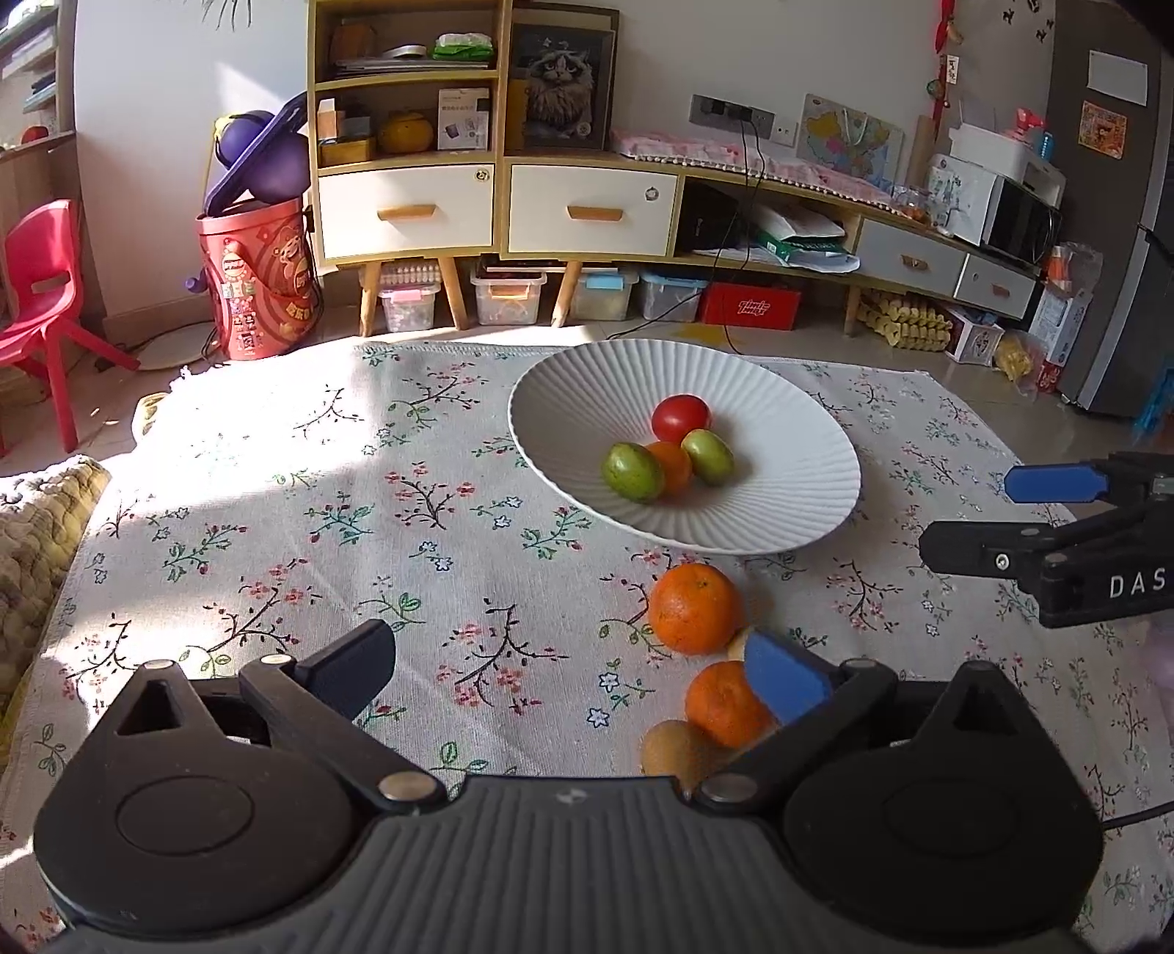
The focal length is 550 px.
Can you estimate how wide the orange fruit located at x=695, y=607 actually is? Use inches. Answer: 1.6 inches.
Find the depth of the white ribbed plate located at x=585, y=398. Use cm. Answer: 34.9 centimetres.
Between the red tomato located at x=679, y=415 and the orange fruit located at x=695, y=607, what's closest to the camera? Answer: The orange fruit.
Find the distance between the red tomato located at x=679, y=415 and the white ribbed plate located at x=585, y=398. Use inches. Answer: 2.4 inches.
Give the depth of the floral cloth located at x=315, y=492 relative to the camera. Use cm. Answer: 29.5 centimetres.
